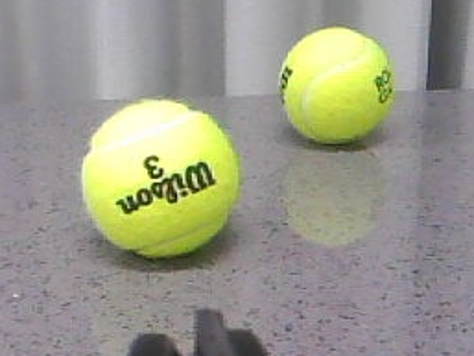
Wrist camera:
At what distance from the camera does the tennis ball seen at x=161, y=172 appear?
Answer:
14.3 in
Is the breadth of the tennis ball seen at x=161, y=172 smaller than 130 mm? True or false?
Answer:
true
